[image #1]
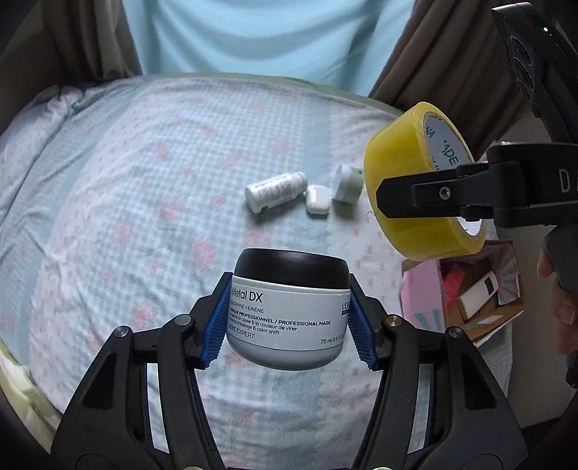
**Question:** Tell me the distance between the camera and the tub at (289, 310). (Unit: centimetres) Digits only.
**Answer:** 7.3

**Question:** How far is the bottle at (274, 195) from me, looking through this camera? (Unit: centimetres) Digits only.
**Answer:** 36.8

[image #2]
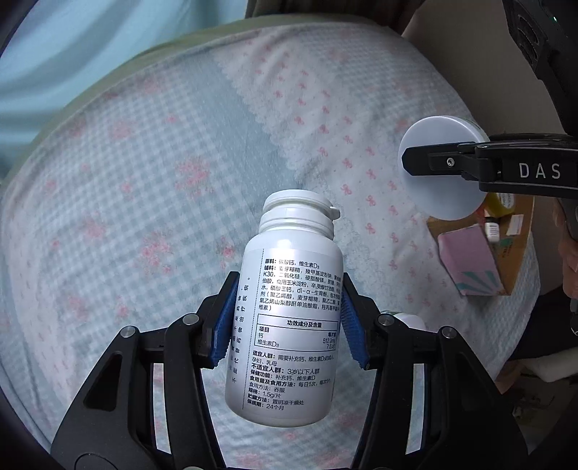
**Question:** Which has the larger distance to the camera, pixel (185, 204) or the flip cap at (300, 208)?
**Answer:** pixel (185, 204)

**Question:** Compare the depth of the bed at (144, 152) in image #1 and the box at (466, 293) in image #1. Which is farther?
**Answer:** bed

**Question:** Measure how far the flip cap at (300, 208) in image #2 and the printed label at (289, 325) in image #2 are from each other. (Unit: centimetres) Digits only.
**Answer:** 5.5

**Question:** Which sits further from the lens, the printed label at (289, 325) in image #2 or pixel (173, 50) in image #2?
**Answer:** pixel (173, 50) in image #2

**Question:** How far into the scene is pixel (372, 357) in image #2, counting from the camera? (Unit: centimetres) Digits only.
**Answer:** 6.1

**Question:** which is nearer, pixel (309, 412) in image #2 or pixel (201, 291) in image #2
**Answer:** pixel (309, 412) in image #2

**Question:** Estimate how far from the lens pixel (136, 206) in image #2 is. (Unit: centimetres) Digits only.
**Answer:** 23.7

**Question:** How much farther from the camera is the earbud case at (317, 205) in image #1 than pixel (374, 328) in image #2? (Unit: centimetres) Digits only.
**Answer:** 32.4

